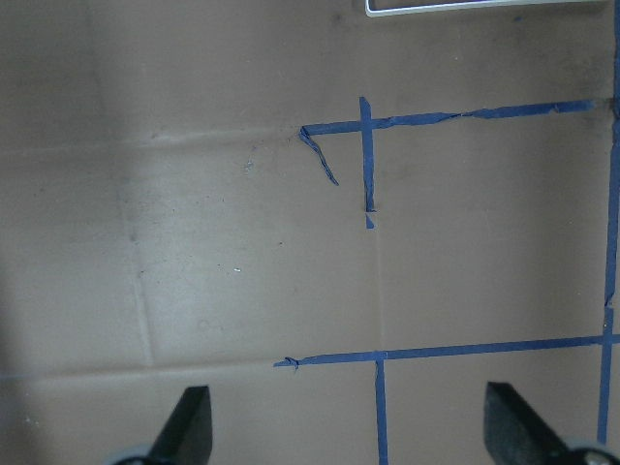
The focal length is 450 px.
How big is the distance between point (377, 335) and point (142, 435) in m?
0.288

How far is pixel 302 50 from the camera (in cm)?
42.2

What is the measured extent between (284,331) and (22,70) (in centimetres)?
36.4

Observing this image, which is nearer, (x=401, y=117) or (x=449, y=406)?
(x=401, y=117)

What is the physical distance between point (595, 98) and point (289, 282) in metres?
0.344

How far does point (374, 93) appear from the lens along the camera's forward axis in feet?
1.402

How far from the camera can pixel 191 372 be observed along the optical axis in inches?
19.30

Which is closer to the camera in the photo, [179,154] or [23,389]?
[179,154]

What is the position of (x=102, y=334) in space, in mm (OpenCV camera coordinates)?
(-226, 110, 484)

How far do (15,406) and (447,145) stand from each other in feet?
1.797

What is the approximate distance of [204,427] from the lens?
0.139m

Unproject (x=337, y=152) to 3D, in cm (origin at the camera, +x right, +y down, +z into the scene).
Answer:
(2.5, -7.8, 43.9)

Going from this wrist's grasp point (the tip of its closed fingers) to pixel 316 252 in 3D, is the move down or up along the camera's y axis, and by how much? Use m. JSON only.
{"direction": "up", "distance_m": 0.037}

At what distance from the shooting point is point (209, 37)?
42.1 cm

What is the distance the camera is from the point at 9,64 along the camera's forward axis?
43.1 cm

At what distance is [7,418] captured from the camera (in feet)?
1.667

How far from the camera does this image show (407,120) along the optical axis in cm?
43.1

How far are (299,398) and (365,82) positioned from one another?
336mm

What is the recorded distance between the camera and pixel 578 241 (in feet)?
1.479

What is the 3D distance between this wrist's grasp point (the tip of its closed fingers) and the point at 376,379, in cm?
34.5

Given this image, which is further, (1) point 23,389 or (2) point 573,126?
(1) point 23,389

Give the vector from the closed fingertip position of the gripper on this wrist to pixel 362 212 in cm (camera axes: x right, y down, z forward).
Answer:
(3.9, -7.8, 29.0)

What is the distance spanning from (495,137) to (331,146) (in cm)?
15.7

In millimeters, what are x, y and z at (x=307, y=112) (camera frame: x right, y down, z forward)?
(-4, -115, 432)

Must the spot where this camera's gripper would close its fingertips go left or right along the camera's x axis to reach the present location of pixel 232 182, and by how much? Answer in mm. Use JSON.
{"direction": "left", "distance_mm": 90}
